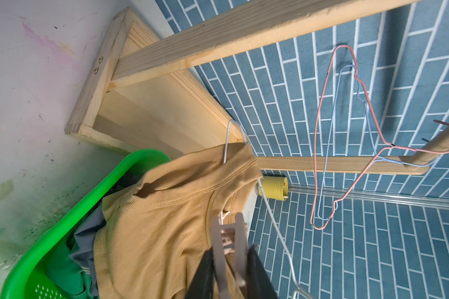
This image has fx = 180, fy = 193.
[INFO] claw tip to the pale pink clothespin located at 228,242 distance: 1 cm
